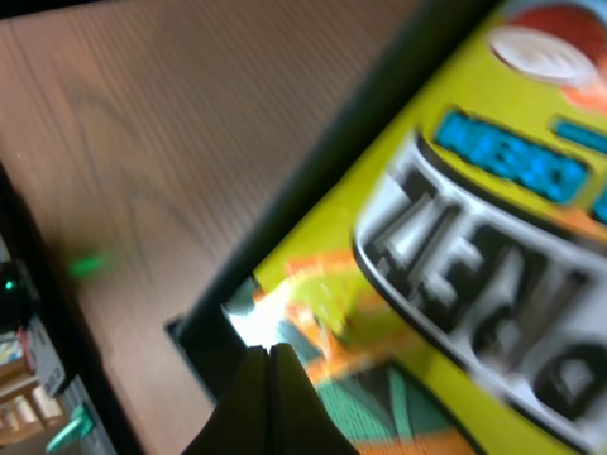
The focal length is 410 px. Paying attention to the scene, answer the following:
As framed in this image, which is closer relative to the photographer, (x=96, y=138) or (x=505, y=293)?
(x=505, y=293)

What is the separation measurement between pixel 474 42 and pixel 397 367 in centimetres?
7.3

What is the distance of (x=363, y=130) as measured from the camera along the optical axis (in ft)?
0.306

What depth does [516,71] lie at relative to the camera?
0.082 m

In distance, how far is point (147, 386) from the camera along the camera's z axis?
0.310 m

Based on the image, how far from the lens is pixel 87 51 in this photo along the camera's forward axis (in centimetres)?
27.1

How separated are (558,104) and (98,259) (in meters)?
0.323

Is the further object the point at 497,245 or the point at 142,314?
the point at 142,314

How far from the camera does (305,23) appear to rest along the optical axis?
0.175 m

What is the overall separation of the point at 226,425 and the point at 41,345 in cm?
37.5

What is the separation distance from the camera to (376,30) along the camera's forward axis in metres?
0.159

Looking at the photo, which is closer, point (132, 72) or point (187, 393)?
point (132, 72)

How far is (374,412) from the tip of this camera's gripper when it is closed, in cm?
3.2

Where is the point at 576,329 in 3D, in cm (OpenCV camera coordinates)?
(5.2, 2.0, 8.4)

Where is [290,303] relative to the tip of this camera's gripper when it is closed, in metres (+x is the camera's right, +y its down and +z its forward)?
(0.006, -0.014, 0.018)

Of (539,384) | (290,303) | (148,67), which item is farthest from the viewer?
(148,67)

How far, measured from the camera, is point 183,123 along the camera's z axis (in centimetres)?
22.9

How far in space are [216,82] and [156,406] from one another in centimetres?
24.6

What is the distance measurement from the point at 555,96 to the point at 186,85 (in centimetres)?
18.9

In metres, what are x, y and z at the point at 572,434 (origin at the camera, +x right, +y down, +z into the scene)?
(0.051, 0.039, 0.083)

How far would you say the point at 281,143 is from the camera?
19.4 cm

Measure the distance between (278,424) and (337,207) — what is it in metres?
0.053

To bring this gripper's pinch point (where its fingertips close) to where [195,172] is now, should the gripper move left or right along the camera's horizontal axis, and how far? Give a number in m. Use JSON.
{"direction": "left", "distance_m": 0.053}

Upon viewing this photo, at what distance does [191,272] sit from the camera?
25.1cm

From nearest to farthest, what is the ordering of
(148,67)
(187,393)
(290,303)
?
(290,303), (148,67), (187,393)

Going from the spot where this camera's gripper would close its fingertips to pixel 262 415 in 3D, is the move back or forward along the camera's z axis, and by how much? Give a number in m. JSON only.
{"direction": "back", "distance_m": 0.029}

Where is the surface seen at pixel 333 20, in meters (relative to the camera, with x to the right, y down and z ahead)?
(0.012, -0.084, 0.168)
